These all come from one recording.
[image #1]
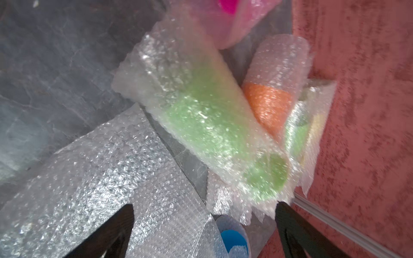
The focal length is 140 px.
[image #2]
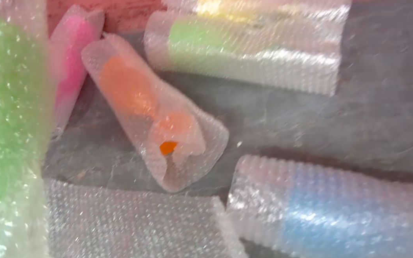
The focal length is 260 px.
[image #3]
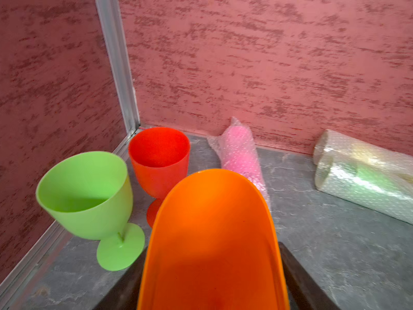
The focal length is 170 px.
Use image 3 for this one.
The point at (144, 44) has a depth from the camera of 45 centimeters.
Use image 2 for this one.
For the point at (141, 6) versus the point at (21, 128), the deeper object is the point at (141, 6).
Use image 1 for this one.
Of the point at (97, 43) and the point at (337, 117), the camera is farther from the point at (337, 117).
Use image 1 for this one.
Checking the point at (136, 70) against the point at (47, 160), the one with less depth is the point at (136, 70).
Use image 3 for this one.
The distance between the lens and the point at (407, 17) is 32 centimeters.
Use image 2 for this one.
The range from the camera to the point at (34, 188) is 16 centimeters.
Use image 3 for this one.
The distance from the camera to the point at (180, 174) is 24 centimeters.
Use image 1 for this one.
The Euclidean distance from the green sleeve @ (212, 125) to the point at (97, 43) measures 14 centimeters.
